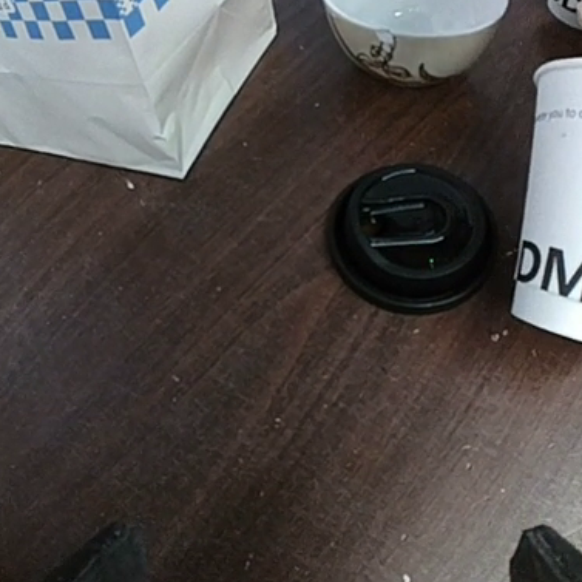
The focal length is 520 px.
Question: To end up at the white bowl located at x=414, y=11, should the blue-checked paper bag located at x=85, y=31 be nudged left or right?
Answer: right

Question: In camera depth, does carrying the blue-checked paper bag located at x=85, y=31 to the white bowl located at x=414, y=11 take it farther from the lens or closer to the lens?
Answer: farther

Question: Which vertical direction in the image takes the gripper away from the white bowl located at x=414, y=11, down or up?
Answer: down

